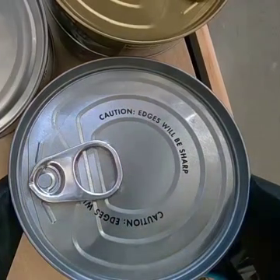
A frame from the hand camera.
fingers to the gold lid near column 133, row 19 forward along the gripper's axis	0.4 in.
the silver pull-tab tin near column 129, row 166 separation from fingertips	0.9 in.
